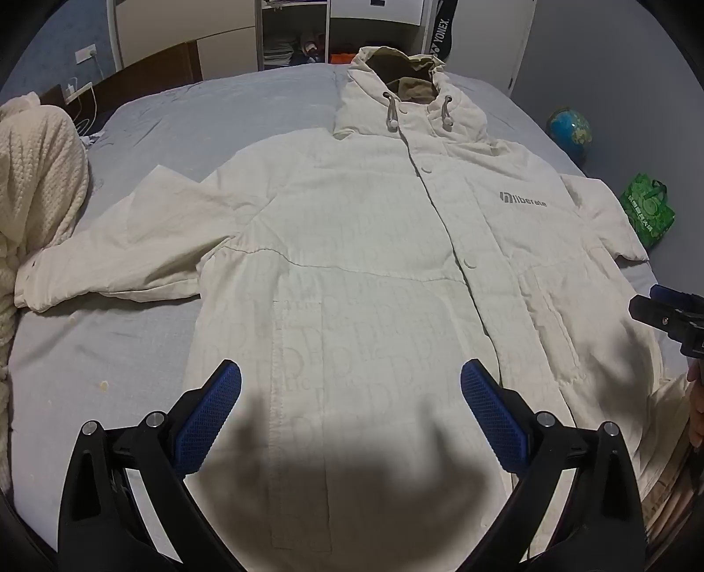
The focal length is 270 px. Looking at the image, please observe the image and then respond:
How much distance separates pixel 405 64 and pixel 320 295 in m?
0.525

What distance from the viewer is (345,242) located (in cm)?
24.8

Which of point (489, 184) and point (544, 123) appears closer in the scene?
point (489, 184)

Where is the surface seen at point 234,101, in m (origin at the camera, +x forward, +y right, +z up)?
(0.514, -0.299, 0.474)

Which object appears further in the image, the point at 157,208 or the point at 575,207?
the point at 575,207

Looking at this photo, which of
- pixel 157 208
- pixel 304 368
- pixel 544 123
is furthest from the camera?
pixel 544 123

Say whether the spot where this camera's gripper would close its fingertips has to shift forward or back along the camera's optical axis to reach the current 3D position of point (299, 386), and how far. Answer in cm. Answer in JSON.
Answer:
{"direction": "forward", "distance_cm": 2.9}

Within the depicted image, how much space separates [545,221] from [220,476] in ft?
1.422

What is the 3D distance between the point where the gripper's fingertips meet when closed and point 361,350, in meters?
0.050

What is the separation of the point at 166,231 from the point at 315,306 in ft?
0.619

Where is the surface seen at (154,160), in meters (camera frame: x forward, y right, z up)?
(0.385, -0.394, 0.256)

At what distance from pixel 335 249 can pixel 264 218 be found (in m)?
0.075

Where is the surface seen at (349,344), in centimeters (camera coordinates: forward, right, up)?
(18.2, -0.2, -3.7)

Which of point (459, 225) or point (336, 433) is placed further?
point (459, 225)

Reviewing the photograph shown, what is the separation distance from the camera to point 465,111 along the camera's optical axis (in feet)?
1.124

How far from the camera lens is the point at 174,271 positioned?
0.208 meters

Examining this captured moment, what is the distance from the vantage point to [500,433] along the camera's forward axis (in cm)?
7.0

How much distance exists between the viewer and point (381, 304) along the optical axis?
20.7 centimetres

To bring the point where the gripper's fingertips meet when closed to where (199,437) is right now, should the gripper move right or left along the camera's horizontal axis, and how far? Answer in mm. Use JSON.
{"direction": "left", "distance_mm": 49}

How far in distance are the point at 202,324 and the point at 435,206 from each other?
0.855ft

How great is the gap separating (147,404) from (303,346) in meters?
0.156

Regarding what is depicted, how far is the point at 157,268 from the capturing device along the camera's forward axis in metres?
0.199

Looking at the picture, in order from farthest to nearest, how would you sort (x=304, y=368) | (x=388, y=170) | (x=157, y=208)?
(x=388, y=170) → (x=157, y=208) → (x=304, y=368)

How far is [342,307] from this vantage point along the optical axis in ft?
0.659

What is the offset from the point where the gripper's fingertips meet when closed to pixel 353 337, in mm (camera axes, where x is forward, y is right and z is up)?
(55, 1, 2)

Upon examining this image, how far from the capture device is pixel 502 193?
1.014ft

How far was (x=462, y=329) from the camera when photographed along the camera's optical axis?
0.673 ft
